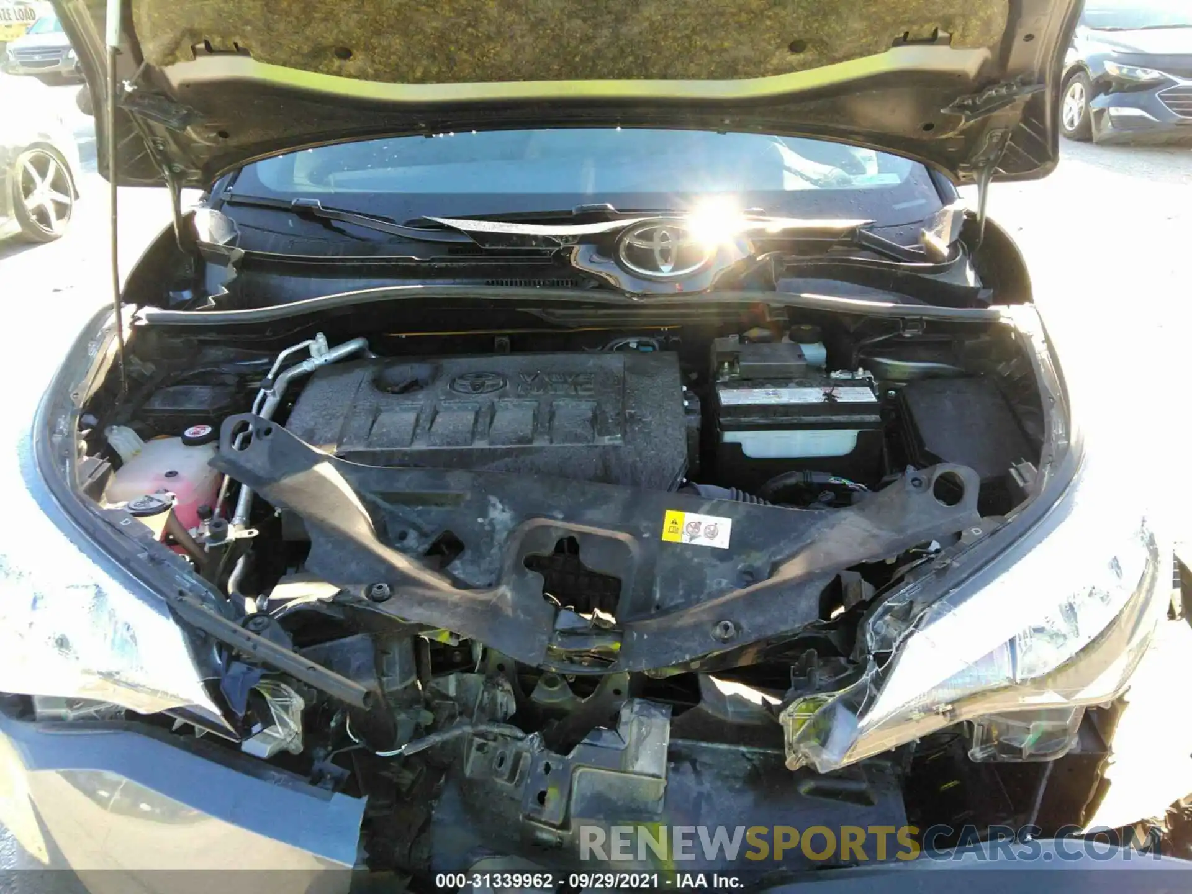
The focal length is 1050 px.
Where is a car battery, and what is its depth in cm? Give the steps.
Position in the image: (791, 415)
Opposite edges: (714, 392), (883, 444)
Apparent size = sqrt((883 - 714)^2 + (444 - 392)^2) = 177 px
Actual size: about 26.1 cm
Distance = focal length * actual size / apparent size = 1050 * 26.1 / 177 = 154.8 cm
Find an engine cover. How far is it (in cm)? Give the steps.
Position in the image: (505, 416)
Opposite edges: (293, 409), (683, 419)
Apparent size = sqrt((683 - 293)^2 + (419 - 409)^2) = 390 px
Actual size: about 55.1 cm
Distance = focal length * actual size / apparent size = 1050 * 55.1 / 390 = 148.3 cm
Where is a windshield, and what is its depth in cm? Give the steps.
Position in the image: (596, 177)
Opposite edges: (243, 172), (930, 181)
Apparent size = sqrt((930 - 243)^2 + (181 - 172)^2) = 687 px
Actual size: about 123.4 cm
Distance = focal length * actual size / apparent size = 1050 * 123.4 / 687 = 188.6 cm
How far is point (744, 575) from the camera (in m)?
1.263
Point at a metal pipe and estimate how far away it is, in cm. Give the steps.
Position in the image: (279, 392)
Opposite edges: (231, 526), (322, 340)
Apparent size = sqrt((322 - 231)^2 + (526 - 340)^2) = 207 px
Actual size: about 31.2 cm
Distance = focal length * actual size / apparent size = 1050 * 31.2 / 207 = 158.3 cm
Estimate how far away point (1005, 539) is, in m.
1.222
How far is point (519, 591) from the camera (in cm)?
123.7
